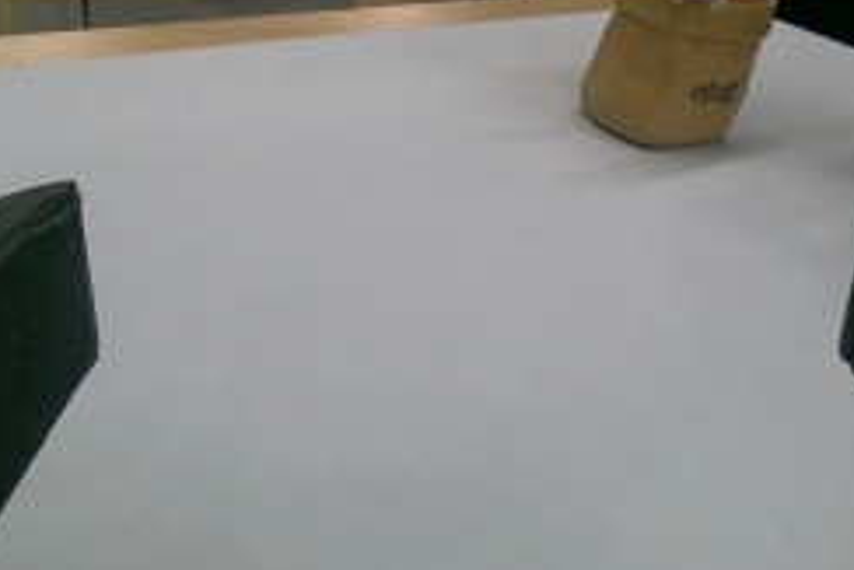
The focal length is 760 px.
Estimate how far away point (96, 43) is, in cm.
46.2
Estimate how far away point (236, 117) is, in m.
0.361
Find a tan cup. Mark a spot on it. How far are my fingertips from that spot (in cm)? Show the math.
Where the fingertips would meet: at (455, 212), depth: about 11.2 cm
Tan cup: at (663, 89), depth: about 37.4 cm
Ahead = object depth - fingertip depth = 37.4 - 11.2 = 26.2 cm
Right of the fingertips: about 12.6 cm
Down from the fingertips: about -5.6 cm
Distance = sqrt(ahead^2 + right^2 + down^2) = sqrt(26.2^2 + 12.6^2 + (-5.6)^2) = 29.6 cm
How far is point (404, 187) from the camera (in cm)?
32.5
